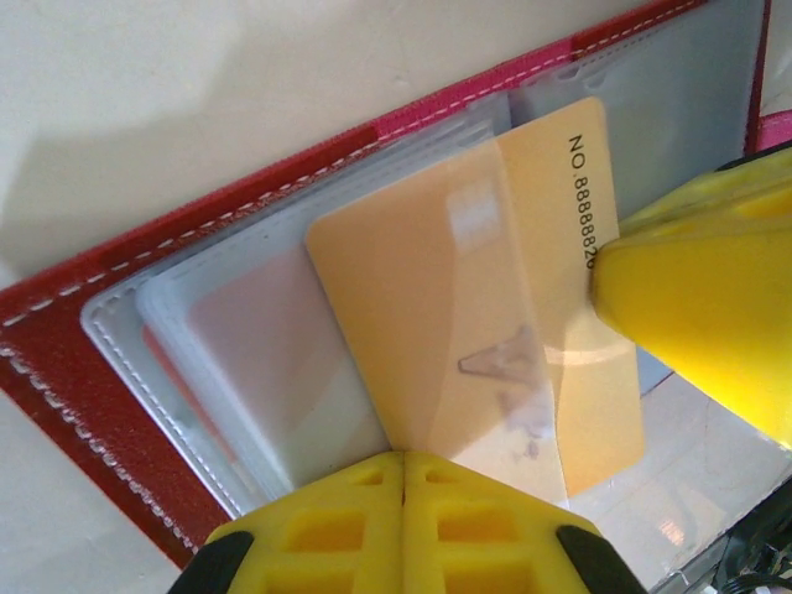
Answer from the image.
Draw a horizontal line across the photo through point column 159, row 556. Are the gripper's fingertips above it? Yes.
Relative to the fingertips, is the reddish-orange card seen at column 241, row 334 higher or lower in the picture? In the picture, the reddish-orange card seen at column 241, row 334 appears higher than the fingertips.
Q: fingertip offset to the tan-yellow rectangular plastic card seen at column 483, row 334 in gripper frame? Right by 1 inch, then up by 1 inch, then forward by 0 inches.
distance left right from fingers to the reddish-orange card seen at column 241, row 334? Left by 1 inch.
